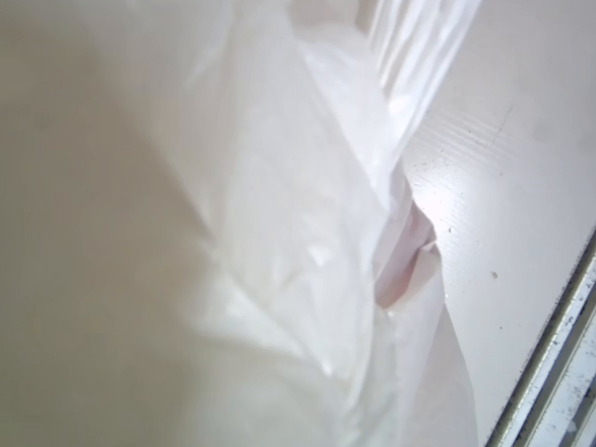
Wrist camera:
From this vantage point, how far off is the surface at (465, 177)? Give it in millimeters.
~240 mm
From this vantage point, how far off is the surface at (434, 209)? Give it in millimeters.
~240 mm
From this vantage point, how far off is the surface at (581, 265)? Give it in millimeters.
~252 mm
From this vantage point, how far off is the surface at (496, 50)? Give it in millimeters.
~234 mm
